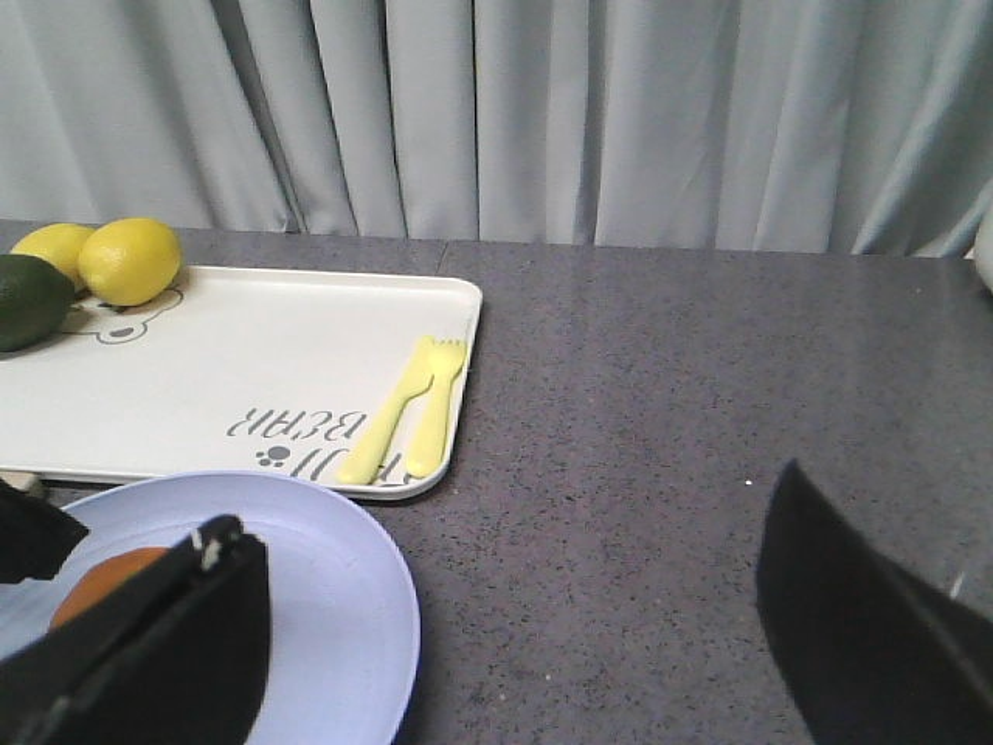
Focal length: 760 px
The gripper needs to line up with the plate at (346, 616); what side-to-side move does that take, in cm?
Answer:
7.3 centimeters to the left
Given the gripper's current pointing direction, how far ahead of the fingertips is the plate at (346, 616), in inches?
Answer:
~7.7 inches
